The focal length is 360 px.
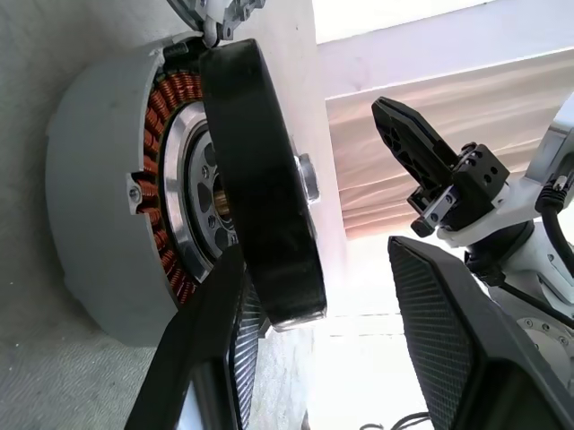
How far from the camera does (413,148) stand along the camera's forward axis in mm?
226

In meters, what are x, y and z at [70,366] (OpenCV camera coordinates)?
(-0.057, 0.040, 0.091)

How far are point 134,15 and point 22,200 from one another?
83 mm

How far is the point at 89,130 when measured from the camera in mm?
84

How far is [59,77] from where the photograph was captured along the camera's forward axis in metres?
0.095

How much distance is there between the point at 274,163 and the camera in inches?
2.85

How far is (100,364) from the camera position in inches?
3.97

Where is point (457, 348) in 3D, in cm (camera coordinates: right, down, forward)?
(3.1, 2.4, 6.3)

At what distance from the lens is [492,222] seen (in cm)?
21.2

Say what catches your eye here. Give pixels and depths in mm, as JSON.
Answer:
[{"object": "grey motor housing", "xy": [100, 196], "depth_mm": 82}]

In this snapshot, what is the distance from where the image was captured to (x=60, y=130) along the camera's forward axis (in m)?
0.087

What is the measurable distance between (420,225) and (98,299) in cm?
19.6

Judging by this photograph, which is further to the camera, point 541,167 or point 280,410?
point 280,410

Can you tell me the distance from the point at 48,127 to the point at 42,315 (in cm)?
4.8

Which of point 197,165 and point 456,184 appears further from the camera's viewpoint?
point 456,184

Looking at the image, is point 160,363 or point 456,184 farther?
point 456,184

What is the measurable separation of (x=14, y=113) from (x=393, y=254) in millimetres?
105

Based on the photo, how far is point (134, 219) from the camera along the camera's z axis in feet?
0.265
